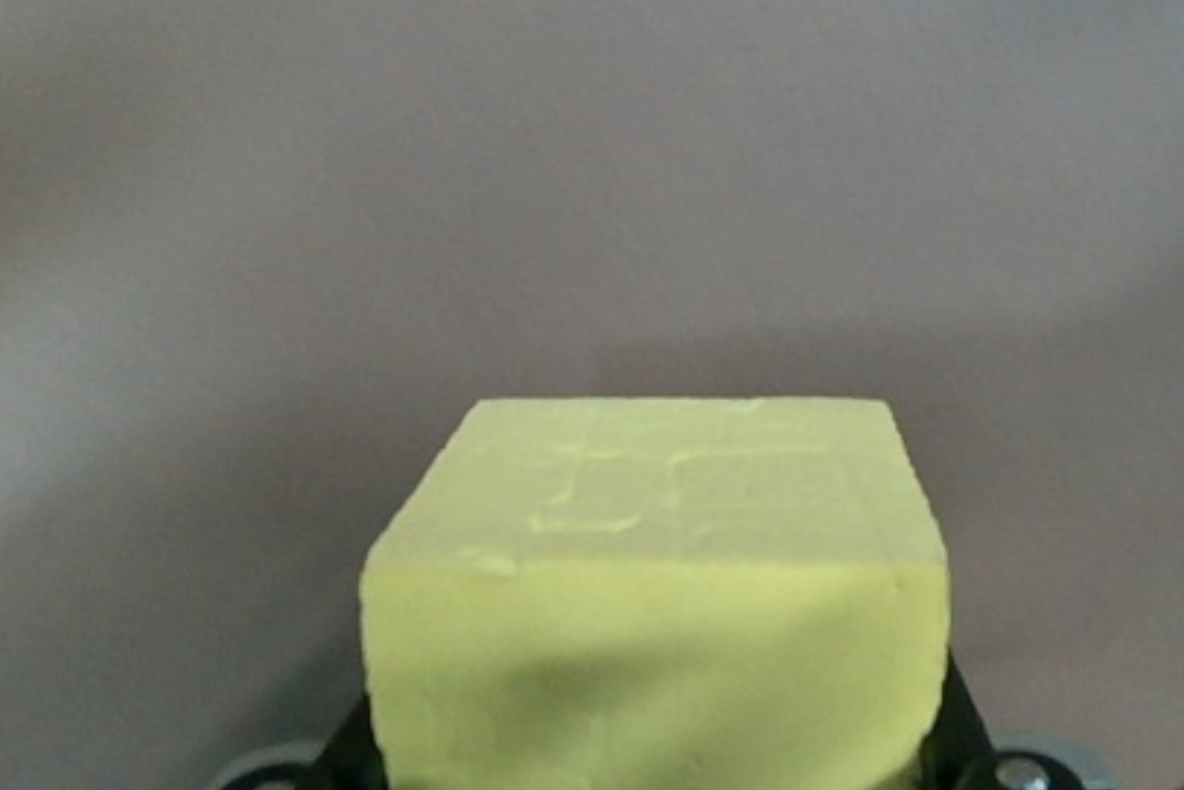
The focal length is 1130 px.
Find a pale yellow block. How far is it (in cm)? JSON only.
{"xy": [657, 622], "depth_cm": 11.9}
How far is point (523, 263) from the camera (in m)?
0.201
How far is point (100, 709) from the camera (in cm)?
21.4
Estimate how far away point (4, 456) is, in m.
0.209
